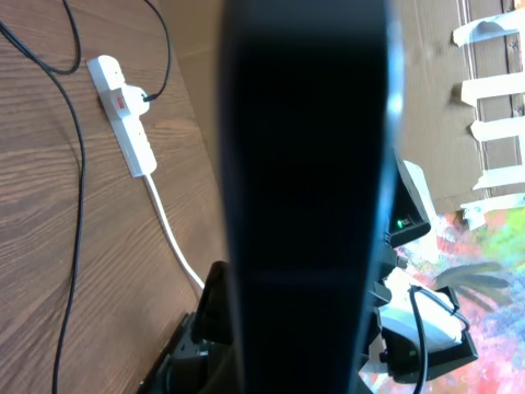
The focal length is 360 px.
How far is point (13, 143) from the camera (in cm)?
40.7
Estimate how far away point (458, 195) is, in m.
1.01
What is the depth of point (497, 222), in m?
1.04
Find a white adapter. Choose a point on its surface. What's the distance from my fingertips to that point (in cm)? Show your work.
Where the fingertips would meet: pixel (292, 323), depth ≈ 9.5 cm
White adapter: pixel (121, 96), depth ≈ 56.8 cm
Ahead = object depth - fingertip depth = 56.8 - 9.5 = 47.3 cm
Right of the fingertips ≈ -27.9 cm
Down from the fingertips ≈ -19.6 cm
Straight-line distance = √(ahead² + right² + down²) = √(47.3² + (-27.9)² + (-19.6)²) = 58.3 cm
